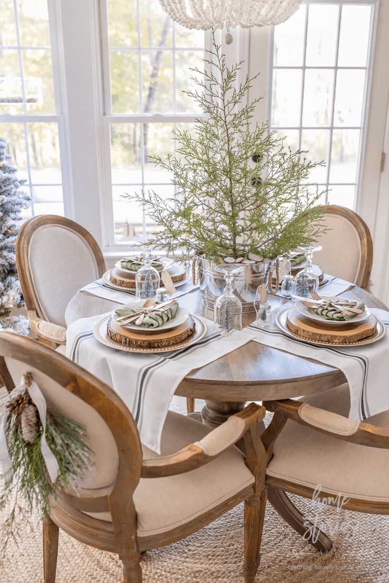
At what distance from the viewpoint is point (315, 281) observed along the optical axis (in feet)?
6.22

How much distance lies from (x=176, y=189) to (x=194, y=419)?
2.13 m

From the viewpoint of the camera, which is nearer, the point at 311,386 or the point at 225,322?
the point at 311,386

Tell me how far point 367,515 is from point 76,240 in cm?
165

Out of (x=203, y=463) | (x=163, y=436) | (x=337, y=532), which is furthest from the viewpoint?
(x=337, y=532)

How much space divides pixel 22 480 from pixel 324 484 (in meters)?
0.78

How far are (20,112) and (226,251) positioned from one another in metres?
2.08

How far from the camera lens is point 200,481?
1.35 meters

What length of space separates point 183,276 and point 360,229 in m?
0.91

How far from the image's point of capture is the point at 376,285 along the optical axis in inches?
138

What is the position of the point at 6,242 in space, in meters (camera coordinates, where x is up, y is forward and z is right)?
(0.27, 2.79, -1.02)

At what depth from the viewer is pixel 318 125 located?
332 cm

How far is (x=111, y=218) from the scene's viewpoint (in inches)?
134

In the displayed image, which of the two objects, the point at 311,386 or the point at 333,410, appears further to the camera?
the point at 333,410

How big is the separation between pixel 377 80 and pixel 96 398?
2.97m

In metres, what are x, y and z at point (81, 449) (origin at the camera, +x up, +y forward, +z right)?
(-0.33, 1.09, -0.24)

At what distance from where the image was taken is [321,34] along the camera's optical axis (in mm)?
3139

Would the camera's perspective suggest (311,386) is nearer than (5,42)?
Yes

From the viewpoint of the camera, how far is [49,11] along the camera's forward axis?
2.99 metres

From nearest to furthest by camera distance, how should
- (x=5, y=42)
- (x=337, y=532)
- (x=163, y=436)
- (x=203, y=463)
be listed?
1. (x=203, y=463)
2. (x=163, y=436)
3. (x=337, y=532)
4. (x=5, y=42)

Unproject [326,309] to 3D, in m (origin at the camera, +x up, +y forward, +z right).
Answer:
(-0.06, 1.60, 0.41)

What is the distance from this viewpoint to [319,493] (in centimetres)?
139

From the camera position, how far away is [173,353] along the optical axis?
1.45 m
